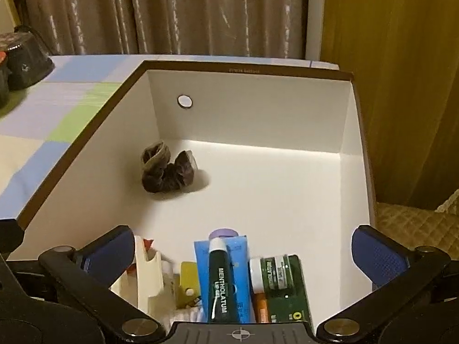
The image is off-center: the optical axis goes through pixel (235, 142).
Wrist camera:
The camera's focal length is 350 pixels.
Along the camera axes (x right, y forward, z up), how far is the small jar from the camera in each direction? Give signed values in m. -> (0.025, 0.270, -0.107)
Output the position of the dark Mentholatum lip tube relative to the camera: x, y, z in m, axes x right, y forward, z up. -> (-0.013, 0.243, -0.117)
